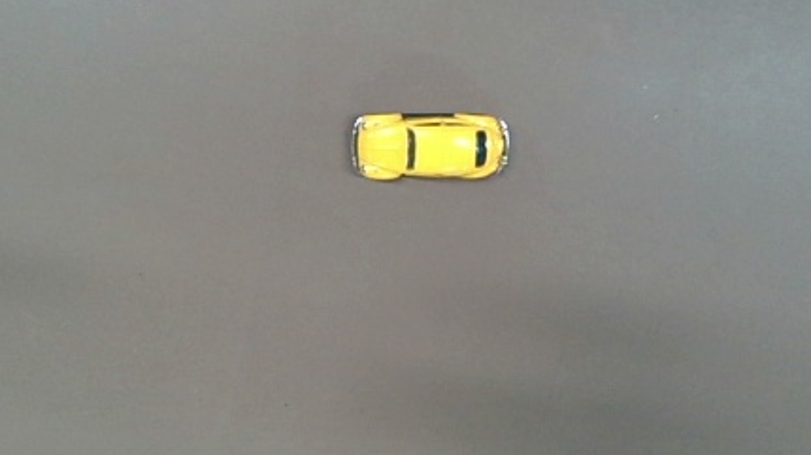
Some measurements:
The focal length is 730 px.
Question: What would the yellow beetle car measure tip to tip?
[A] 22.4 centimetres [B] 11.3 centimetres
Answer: B

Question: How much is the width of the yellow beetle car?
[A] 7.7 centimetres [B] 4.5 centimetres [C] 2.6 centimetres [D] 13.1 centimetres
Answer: B

